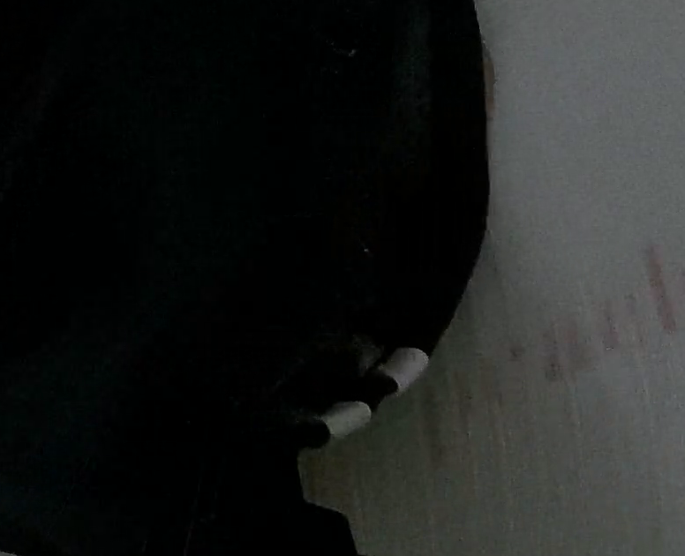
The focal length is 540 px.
Work out how far the spot at (509, 287) is from the camera's viewpoint. Answer in centimeters.
=> 15.5 cm
The spot at (587, 1) to the spot at (554, 93), how far, in centimeters?
=> 4.6 cm
Give the depth of the spot at (548, 266) relative to the camera. Answer in centimeters.
=> 15.2 cm
the depth at the spot at (554, 93), in centimeters?
=> 16.5 cm
